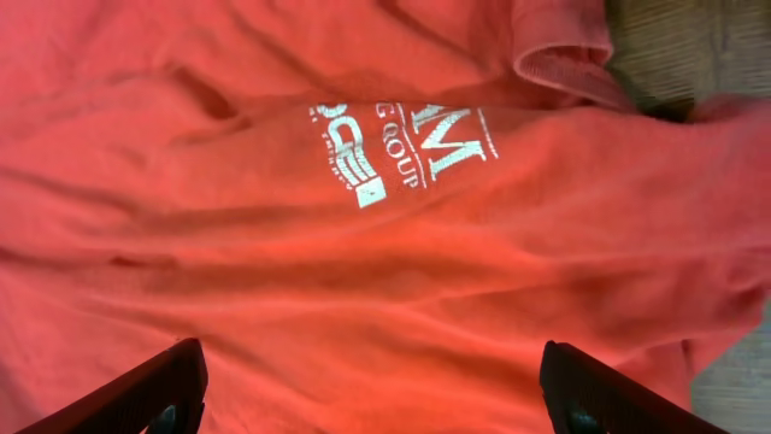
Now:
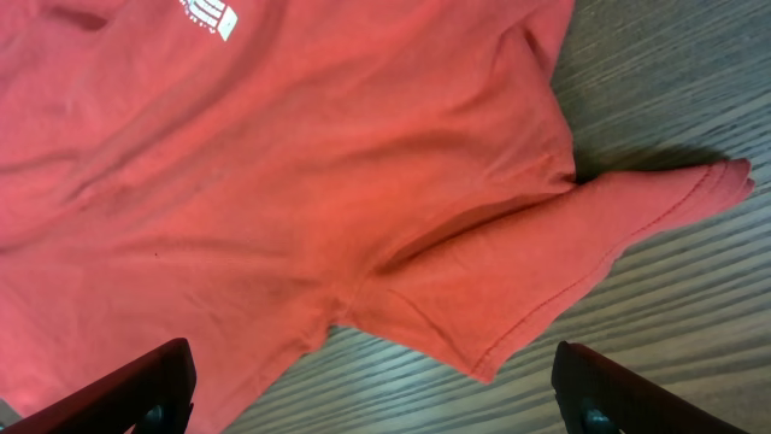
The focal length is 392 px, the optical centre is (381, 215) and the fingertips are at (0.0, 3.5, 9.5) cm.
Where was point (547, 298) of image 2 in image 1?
out of view
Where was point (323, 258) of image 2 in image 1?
[359, 424]
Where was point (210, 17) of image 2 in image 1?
[354, 177]
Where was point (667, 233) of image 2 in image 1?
out of view
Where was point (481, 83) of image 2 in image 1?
[620, 362]
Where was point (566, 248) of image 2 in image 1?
out of view
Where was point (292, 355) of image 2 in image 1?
out of view
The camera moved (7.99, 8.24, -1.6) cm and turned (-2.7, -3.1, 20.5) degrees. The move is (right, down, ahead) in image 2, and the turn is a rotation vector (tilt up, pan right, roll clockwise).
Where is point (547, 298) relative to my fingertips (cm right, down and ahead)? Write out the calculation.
Same point in image 1: out of view, so can't triangulate
Depth by eye ≈ 22.3 cm
Right of the camera = (x - centre x) × depth / focal length = (547 - 381) × 22.3 / 392 = 9.4 cm
Down from the camera = (y - centre y) × depth / focal length = (298 - 215) × 22.3 / 392 = 4.7 cm
From the fingertips = (right, down, depth) - fingertips = (9.4, 4.7, 22.3) - (0.0, 3.5, 9.5) = (9.4, 1.2, 12.8) cm
If I closed now, would that point be between the fingertips? no
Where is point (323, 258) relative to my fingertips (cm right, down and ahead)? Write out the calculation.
Same point in image 1: (359, 424)
Lens distortion: small
Without the rotation = (359, 424) rotated by (2.7, 3.1, -20.5) degrees = (450, 393)
Parallax in y = 393 - 258 = 135 px
Pixels from centre = 393 - 215 = 178 px
Depth = (focal length × move down - pixels from centre × move ahead) / parallax = (392 × 8.24 - 178 × (-1.6)) / 135 = (3230.08 - (-284.8)) / 135 = 3514.88 / 135 = 26.0 cm
Right of the camera = (x - centre x) × depth / focal length = (323 - 381) × 26.0 / 392 = -3.8 cm
Down from the camera = (y - centre y) × depth / focal length = (258 - 215) × 26.0 / 392 = 2.9 cm
From the fingertips = (right, down, depth) - fingertips = (-3.8, 2.9, 26.0) - (0.0, 3.5, 9.5) = (-3.8, -0.6, 16.5) cm
If I closed now, would that point be between the fingertips? no
